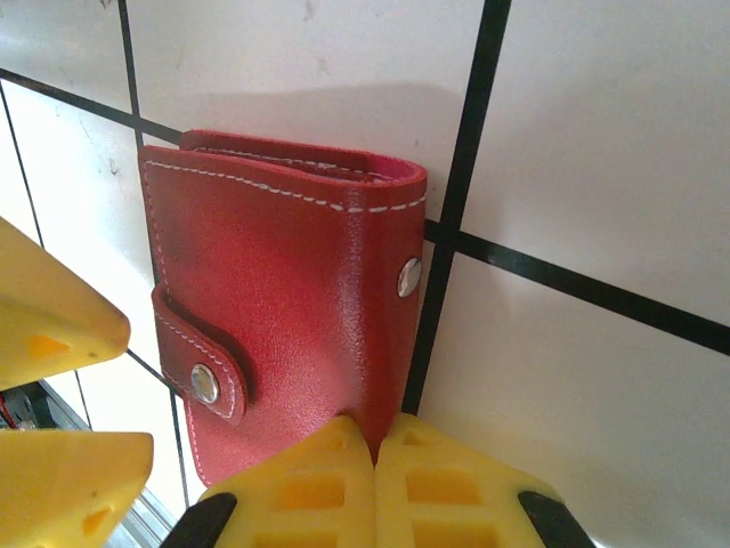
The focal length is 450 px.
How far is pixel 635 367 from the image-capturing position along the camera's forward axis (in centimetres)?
6.8

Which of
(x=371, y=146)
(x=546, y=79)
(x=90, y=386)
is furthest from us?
(x=90, y=386)

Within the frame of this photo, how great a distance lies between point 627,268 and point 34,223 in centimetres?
24.1

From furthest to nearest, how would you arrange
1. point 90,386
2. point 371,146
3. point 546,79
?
1. point 90,386
2. point 371,146
3. point 546,79

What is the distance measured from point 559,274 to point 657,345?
1.7 centimetres

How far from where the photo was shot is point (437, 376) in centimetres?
9.2

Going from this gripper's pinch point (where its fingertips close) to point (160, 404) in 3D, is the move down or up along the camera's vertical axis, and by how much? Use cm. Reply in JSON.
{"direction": "down", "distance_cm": 1.9}

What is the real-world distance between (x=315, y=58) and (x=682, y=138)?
6.1cm

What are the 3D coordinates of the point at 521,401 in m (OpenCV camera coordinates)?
(0.029, 0.022, 0.082)

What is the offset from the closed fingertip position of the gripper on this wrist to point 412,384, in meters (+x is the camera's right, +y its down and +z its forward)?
(0.008, -0.012, 0.004)

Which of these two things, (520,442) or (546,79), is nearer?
(546,79)

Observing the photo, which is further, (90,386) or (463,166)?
(90,386)

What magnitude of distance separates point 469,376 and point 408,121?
0.05m

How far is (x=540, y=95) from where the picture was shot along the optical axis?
0.06 m

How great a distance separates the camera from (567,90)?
6.1 centimetres

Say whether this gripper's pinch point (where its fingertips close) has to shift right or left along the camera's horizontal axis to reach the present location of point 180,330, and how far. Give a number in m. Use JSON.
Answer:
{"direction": "left", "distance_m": 0.047}

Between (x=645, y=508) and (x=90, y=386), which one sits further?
(x=90, y=386)

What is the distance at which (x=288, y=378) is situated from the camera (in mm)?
92

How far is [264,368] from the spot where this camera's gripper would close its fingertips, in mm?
28

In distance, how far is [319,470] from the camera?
0.07 meters

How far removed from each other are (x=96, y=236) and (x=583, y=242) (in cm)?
17.1

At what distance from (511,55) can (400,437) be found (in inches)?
2.53

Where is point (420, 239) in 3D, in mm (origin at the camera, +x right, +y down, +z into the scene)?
(9, -6, 74)

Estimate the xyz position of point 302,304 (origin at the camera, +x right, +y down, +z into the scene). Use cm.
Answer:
(-1.1, 0.5, 8.1)

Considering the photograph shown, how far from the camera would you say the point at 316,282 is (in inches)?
3.00

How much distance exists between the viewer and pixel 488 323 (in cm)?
8.0

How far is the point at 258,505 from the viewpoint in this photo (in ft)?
0.20
